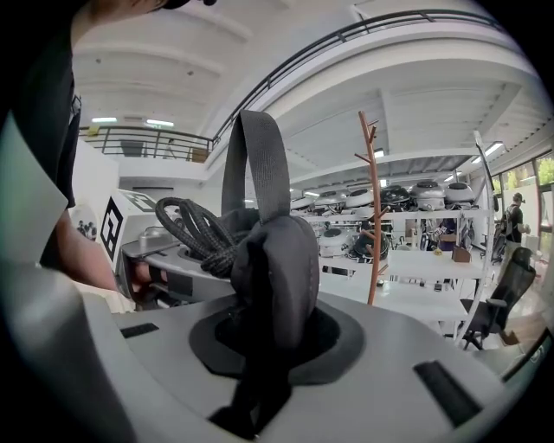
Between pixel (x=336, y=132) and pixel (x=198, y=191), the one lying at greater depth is pixel (x=198, y=191).
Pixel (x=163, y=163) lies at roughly 2.71 metres from the camera.
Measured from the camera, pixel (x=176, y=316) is 0.05 metres away.
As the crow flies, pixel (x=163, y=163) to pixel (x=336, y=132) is 4.26 metres.
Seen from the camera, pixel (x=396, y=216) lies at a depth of 0.78 metres.
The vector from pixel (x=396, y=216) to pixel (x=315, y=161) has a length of 3.24 metres.
